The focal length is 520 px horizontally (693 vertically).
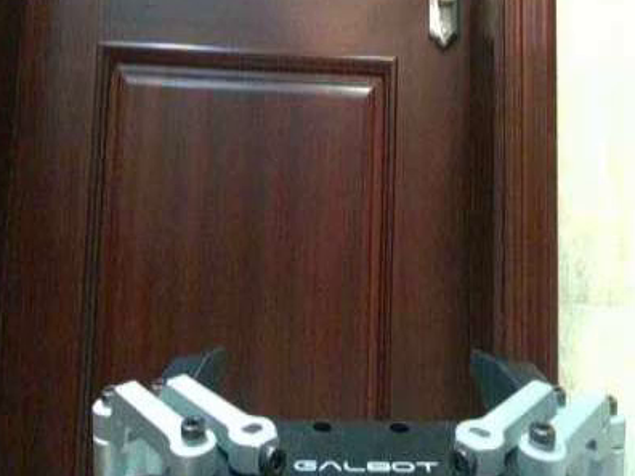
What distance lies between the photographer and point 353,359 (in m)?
0.76

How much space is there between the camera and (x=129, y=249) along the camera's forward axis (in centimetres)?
76.3

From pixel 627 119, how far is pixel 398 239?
0.33 metres

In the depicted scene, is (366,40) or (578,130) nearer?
(578,130)

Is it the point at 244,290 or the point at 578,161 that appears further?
the point at 244,290

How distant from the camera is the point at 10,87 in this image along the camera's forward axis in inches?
29.19

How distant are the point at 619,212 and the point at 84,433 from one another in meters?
0.77

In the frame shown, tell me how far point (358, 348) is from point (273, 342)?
0.12 metres

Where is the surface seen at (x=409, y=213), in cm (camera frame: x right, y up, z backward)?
(13.6, 2.8, -77.3)

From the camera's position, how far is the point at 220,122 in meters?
0.77

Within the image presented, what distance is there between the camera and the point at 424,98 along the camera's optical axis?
30.67 inches

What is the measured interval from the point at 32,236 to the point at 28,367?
0.14m

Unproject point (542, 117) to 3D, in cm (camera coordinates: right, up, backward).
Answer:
(29.3, 11.8, -66.6)

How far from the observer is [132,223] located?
0.77m

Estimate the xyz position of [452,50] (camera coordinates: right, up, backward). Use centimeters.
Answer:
(20.7, 21.6, -78.2)

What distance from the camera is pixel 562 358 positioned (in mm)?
678

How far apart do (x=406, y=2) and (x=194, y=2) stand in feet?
1.06

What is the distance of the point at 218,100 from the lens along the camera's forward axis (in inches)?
30.49

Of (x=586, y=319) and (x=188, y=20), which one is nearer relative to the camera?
(x=586, y=319)

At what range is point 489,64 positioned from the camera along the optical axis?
0.71m

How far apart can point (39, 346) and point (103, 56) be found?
330mm
